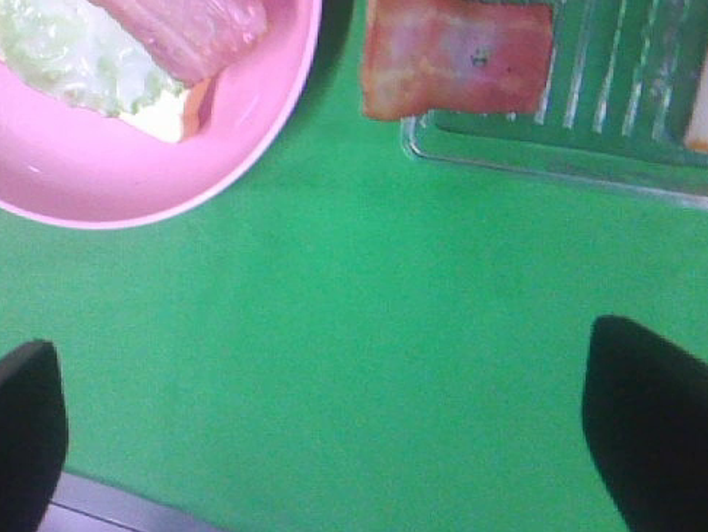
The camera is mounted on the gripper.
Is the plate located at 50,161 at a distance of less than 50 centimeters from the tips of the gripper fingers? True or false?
True.
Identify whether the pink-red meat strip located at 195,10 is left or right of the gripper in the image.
left
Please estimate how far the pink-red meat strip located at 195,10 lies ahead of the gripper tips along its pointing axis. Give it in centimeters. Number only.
19.3
